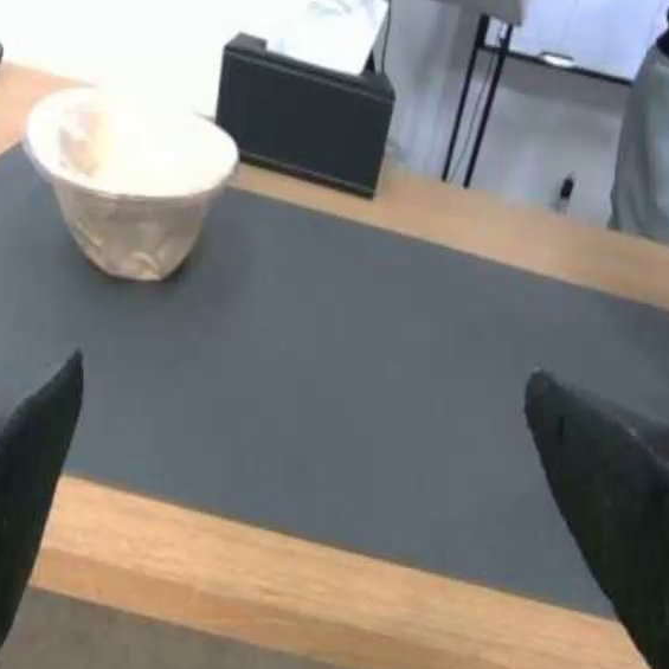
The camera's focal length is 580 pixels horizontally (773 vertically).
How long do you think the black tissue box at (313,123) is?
roughly 19.0 cm
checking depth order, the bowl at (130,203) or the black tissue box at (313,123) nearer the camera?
the bowl
